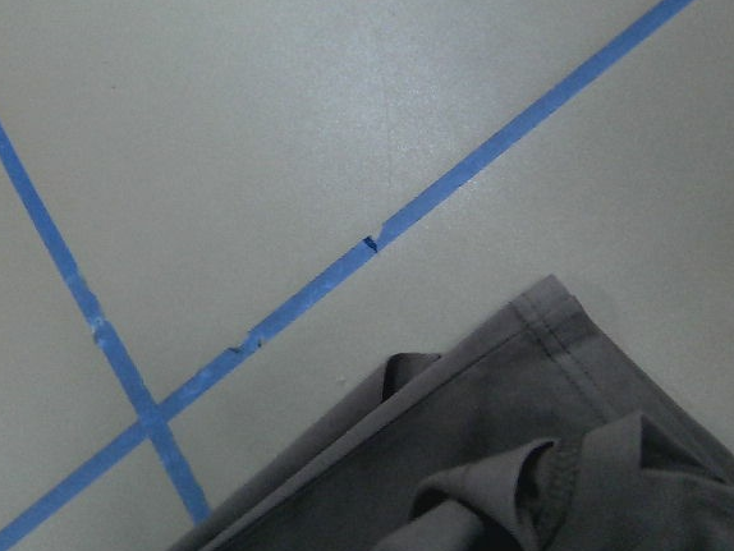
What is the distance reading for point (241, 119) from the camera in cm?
31.8

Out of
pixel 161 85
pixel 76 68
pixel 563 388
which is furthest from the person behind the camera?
pixel 76 68

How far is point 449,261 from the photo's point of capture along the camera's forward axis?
0.259m

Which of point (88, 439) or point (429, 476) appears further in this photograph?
point (88, 439)

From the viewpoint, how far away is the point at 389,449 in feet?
0.777

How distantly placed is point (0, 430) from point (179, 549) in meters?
0.115

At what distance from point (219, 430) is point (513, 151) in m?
0.182

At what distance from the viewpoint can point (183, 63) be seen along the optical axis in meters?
0.344

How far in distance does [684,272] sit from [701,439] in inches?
2.54

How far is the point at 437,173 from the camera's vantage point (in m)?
0.277

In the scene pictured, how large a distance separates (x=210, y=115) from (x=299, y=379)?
0.159 meters

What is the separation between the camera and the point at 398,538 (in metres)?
0.210

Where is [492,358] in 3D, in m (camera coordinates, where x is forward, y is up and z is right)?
(0.238, -0.034, 0.051)

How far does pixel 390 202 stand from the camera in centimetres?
27.7

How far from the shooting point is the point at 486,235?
259 millimetres

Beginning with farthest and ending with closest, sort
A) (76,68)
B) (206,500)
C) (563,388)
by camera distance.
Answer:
(76,68) → (206,500) → (563,388)

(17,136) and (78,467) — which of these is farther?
(17,136)

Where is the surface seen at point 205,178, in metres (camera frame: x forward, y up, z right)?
(0.310, 0.051, -0.084)

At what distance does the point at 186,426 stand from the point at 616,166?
22.1cm

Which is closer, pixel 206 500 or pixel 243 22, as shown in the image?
pixel 206 500

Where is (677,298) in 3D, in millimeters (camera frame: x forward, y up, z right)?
(230, -9, 122)

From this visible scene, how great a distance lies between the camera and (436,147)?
28.2cm

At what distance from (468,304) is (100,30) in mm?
293
